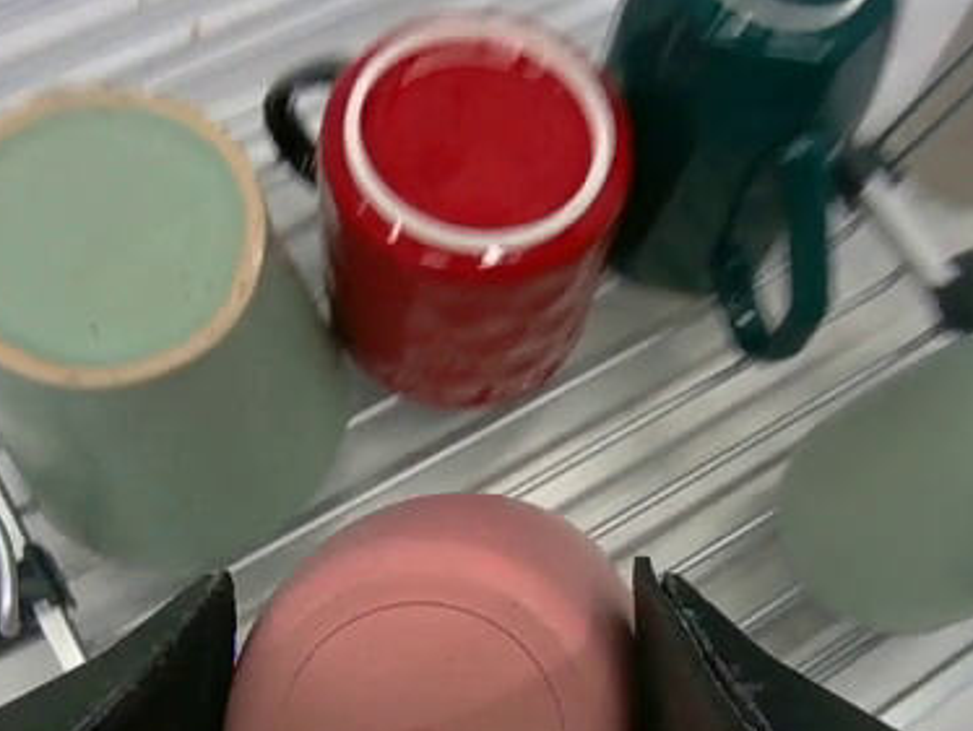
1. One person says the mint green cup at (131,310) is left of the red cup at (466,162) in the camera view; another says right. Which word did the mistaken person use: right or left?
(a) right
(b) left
a
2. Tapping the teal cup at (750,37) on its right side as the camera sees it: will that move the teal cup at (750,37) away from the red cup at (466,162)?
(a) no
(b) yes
a
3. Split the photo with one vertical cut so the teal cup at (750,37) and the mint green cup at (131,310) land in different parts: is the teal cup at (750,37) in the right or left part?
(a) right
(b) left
a
